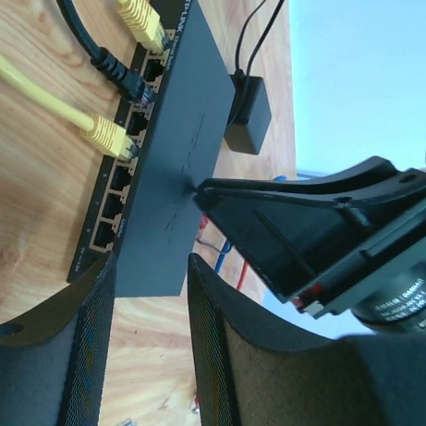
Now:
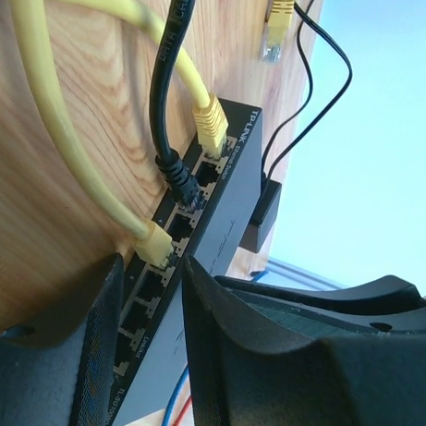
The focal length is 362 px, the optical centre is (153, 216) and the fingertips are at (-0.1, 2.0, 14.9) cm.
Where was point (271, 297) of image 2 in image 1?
[250, 189]
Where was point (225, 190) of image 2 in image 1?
[171, 80]
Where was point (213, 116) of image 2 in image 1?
[136, 9]
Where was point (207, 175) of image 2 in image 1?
[155, 71]
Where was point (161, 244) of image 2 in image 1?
[113, 135]
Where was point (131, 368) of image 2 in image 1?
[116, 246]
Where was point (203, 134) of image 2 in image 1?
[135, 30]
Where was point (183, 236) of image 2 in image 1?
[140, 129]
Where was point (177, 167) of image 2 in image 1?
[110, 62]
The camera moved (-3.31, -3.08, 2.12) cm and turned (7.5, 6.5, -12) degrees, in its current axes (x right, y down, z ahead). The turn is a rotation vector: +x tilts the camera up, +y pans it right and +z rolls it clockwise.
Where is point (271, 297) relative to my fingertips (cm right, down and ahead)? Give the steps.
Match in image 1: (250, 189)
Lens distortion: small
Corrected for the turn = (250, 189) rotated by (-7.5, -6.5, 12) degrees = (206, 252)
Shift in x = 206 - 271 = -65 px
Pixels from centre = 206 - 153 = 53 px
Depth = (focal length * move right - pixels from centre * move ahead) / shift = (362 * (-3.31) - 53 * 2.12) / (-65) = (-1198.22 - 112.36) / (-65) = -1310.58 / (-65) = 20.2 cm
Right of the camera = (x - centre x) * depth / focal length = (271 - 153) * 20.2 / 362 = 6.6 cm
Down from the camera = (y - centre y) * depth / focal length = (297 - 216) * 20.2 / 362 = 4.5 cm
From the fingertips = (right, down, depth) - fingertips = (6.6, 4.5, 20.2) - (-0.1, 2.0, 14.9) = (6.7, 2.5, 5.3) cm
Would closing now pinch that exact spot? no
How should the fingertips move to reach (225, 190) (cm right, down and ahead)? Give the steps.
Match in image 1: (171, 80)
Lens distortion: small
Corrected for the turn = (171, 80) rotated by (-7.5, -6.5, 12) degrees = (152, 134)
Shift in x = 152 - 225 = -73 px
Pixels from centre = 152 - 153 = -1 px
Depth = (focal length * move right - pixels from centre * move ahead) / shift = (362 * (-3.31) - (-1) * 2.12) / (-73) = (-1198.22 - (-2.12)) / (-73) = -1196.1 / (-73) = 16.4 cm
Right of the camera = (x - centre x) * depth / focal length = (225 - 153) * 16.4 / 362 = 3.3 cm
Down from the camera = (y - centre y) * depth / focal length = (190 - 216) * 16.4 / 362 = -1.2 cm
From the fingertips = (right, down, depth) - fingertips = (3.3, -1.2, 16.4) - (-0.1, 2.0, 14.9) = (3.4, -3.2, 1.5) cm
Would closing now pinch that exact spot? no
